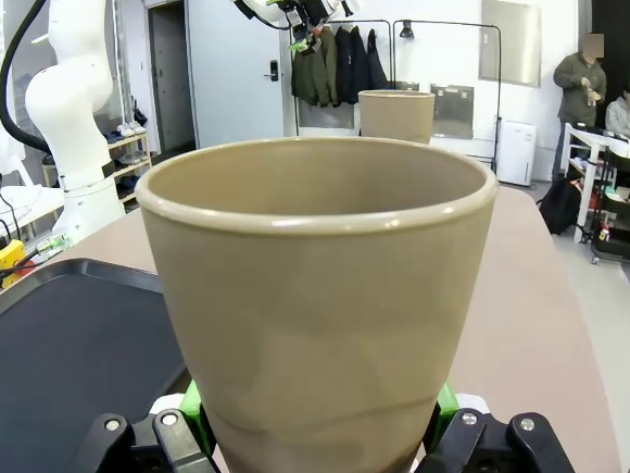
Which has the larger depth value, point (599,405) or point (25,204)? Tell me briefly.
Farther: point (25,204)

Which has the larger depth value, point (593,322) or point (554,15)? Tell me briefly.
Farther: point (554,15)

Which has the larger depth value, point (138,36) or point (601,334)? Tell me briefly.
Farther: point (138,36)

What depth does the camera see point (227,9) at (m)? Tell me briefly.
About 3.57 metres.

